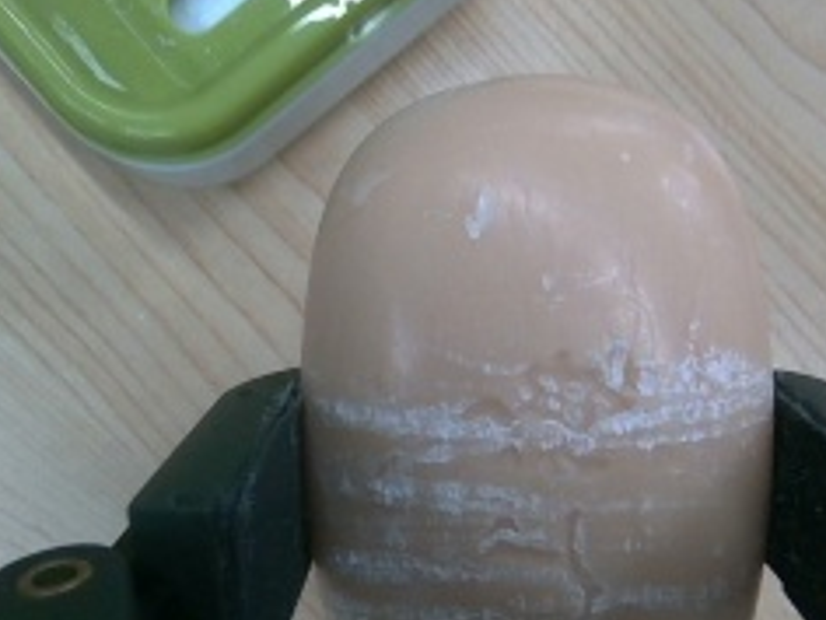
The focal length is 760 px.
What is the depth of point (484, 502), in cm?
7.3
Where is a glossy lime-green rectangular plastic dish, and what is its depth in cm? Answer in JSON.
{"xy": [278, 47], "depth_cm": 12.6}
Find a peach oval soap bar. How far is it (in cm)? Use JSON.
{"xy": [537, 369], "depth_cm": 7.1}
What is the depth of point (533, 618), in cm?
7.6
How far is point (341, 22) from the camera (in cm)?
12.7
